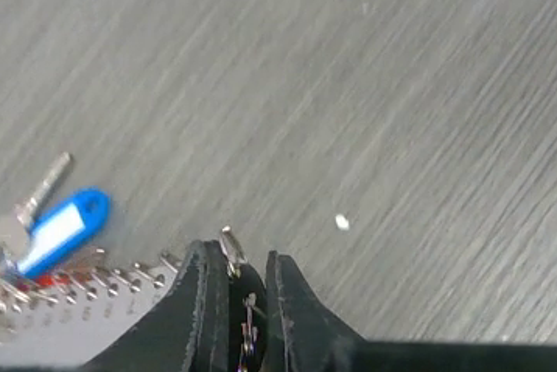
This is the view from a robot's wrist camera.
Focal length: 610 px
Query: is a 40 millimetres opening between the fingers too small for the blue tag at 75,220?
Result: no
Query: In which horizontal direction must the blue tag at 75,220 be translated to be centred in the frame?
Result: right
